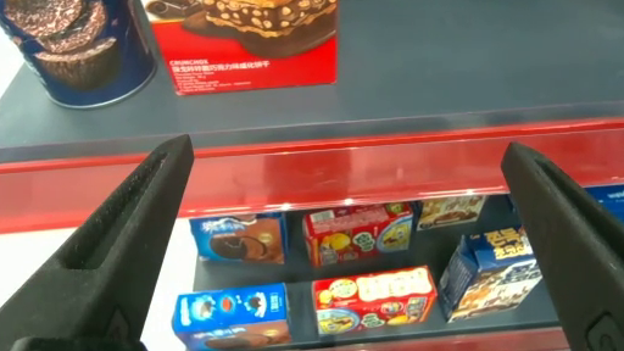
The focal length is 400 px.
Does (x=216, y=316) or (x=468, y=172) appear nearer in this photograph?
(x=468, y=172)

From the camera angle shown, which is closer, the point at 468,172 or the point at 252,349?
the point at 468,172

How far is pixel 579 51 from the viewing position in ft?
0.81

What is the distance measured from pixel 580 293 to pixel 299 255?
1.631ft

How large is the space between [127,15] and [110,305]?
0.18 metres

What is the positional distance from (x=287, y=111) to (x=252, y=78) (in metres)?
0.03

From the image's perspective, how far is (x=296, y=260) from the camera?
22.32 inches

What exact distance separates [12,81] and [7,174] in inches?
2.84

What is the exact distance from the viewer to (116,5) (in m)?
0.20

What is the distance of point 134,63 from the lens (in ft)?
0.73

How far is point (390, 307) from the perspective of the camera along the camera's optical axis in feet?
1.52

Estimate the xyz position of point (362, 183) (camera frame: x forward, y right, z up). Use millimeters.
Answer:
(218, 28, -4)

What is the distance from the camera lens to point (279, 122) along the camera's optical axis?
210mm

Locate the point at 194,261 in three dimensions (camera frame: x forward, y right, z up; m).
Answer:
(0.568, -0.167, -0.122)

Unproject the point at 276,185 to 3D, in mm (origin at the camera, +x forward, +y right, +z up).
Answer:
(217, -19, -6)

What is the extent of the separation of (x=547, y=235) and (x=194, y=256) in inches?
21.00

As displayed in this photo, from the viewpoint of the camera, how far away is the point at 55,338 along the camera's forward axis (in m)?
0.07

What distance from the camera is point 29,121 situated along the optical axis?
217 millimetres

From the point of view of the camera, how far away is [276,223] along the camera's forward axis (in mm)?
511
